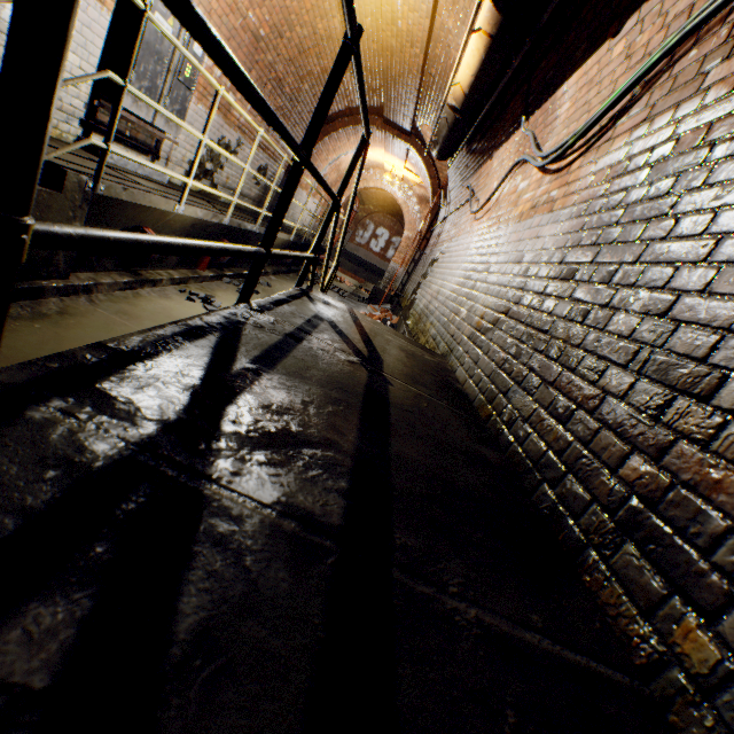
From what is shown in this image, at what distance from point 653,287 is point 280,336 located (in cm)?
141

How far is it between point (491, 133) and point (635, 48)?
3549 millimetres

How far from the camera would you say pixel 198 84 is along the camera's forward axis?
216 inches

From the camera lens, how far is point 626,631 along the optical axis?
0.83 metres

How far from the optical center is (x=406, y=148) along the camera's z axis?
36.8ft

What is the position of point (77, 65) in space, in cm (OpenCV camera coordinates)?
(-296, -308, 376)

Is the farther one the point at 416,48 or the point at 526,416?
the point at 416,48

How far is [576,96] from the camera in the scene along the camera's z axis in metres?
2.85

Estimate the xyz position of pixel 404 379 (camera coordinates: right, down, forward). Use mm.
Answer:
(202, 65, 1985)

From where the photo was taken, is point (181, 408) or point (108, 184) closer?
point (181, 408)

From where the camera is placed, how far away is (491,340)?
245cm

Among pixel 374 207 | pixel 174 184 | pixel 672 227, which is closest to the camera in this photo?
pixel 672 227

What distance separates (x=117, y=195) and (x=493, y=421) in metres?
3.57

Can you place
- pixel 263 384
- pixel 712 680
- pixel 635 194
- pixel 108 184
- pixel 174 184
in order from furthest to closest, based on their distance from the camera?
pixel 174 184 → pixel 108 184 → pixel 635 194 → pixel 263 384 → pixel 712 680

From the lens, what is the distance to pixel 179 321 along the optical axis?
1235 millimetres

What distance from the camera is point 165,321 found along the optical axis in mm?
3598

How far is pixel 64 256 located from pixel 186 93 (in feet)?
11.1

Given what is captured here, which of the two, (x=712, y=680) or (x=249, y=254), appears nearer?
(x=712, y=680)

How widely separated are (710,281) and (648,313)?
19cm

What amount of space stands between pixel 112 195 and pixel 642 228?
3788mm

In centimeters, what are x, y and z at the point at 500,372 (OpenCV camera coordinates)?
(76, 3, 208)

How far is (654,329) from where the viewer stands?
116 cm

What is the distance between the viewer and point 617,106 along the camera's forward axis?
2160mm
